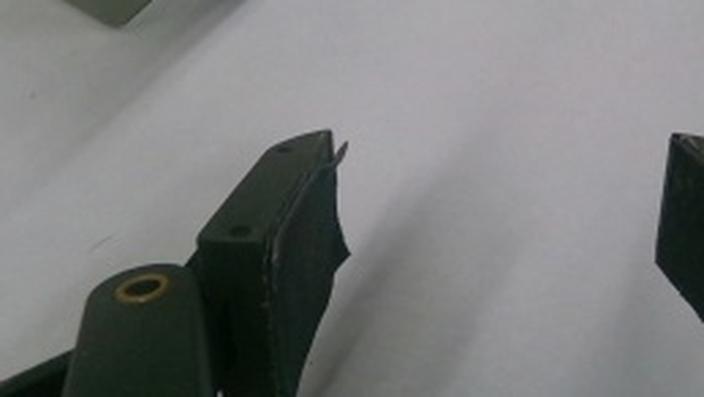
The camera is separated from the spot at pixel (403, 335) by 0.131 m.
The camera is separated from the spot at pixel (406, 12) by 0.164 m.
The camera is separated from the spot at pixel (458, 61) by 0.158 m.
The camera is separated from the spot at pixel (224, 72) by 0.154 m.
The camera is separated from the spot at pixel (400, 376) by 0.128 m.
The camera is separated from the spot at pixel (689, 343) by 0.131 m.
